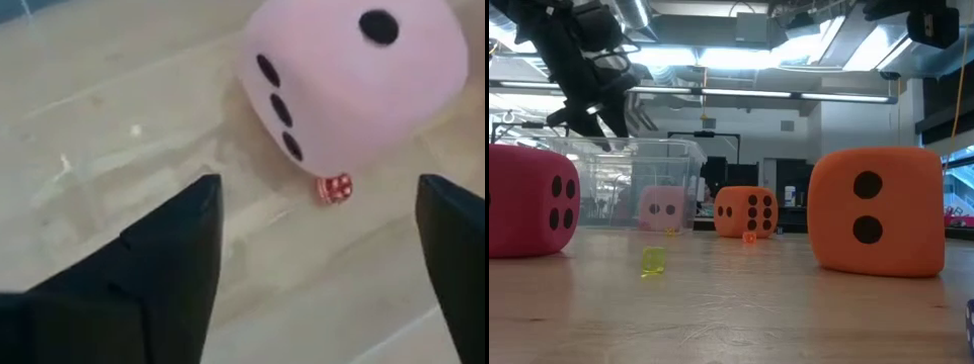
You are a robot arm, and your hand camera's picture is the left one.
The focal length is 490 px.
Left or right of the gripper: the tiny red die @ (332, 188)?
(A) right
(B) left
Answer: A
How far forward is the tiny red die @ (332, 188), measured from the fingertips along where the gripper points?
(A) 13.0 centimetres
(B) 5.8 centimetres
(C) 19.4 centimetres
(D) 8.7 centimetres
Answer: A
